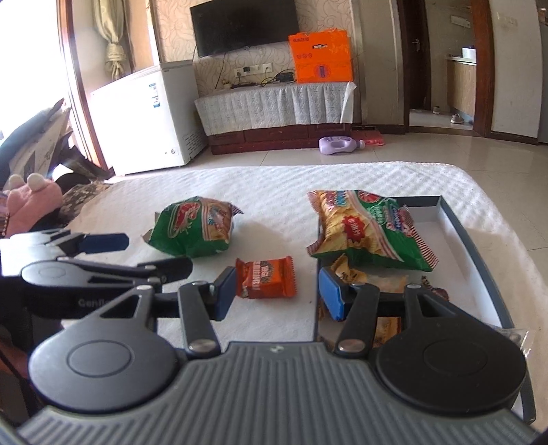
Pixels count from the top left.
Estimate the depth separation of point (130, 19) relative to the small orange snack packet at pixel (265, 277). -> Subtracting the depth of the small orange snack packet at pixel (265, 277) from that of point (130, 19) gives 61.3 inches.
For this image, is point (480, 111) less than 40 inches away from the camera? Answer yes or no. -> No
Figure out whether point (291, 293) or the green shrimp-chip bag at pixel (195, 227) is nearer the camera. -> The nearer to the camera, of the green shrimp-chip bag at pixel (195, 227) and point (291, 293), is point (291, 293).
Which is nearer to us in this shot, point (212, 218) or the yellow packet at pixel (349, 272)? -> Checking point (212, 218) against the yellow packet at pixel (349, 272), the one with less depth is the yellow packet at pixel (349, 272).
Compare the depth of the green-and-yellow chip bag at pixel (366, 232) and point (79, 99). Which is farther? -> Of the pair the green-and-yellow chip bag at pixel (366, 232) and point (79, 99), the one farther out is point (79, 99).
